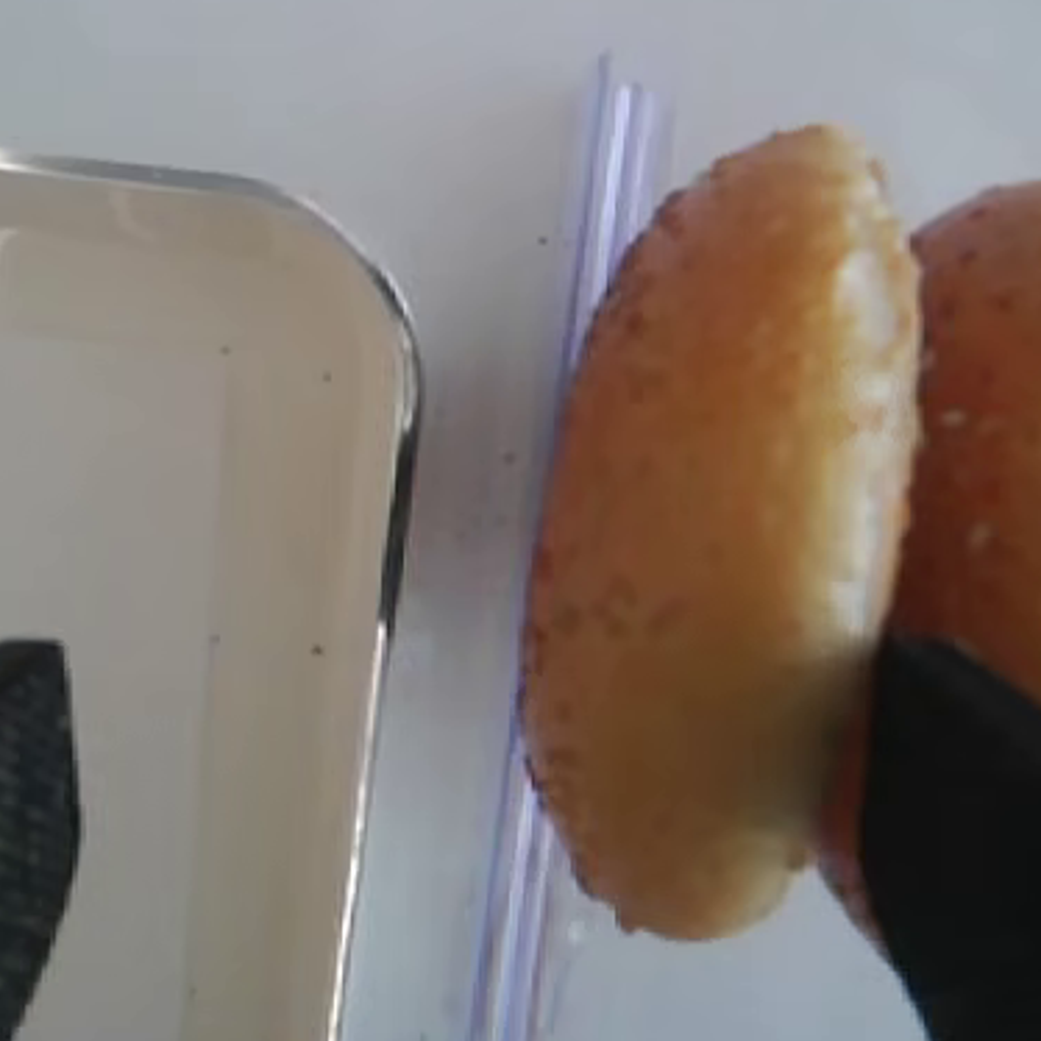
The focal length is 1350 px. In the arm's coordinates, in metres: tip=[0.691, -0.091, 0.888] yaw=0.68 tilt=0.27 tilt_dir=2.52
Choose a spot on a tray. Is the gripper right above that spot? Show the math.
Tray: pixel (371, 658)
Going straight down, the gripper lands at: (507, 541)
Error right in the picture: about -0.021 m
Error up in the picture: about -0.019 m
Picture right, in the arm's axes = (cos(yaw), sin(yaw)) = (cos(0.68), sin(0.68)) = (0.778, 0.629)
Picture up, in the arm's axes = (-sin(yaw), cos(yaw)) = (-0.629, 0.778)
Move = error right * picture right + error up * picture up = -0.021 * (0.778, 0.629) + (-0.019) * (-0.629, 0.778) = (-0.004, -0.028) m
Goal = tip + move = (0.691, -0.091) + (-0.004, -0.028) = (0.687, -0.119) m
Distance to move = sqrt((-0.004)^2 + (-0.028)^2) = 0.028 m
Lined up (within 0.02 m)? 0.028 >= 0.02, so no
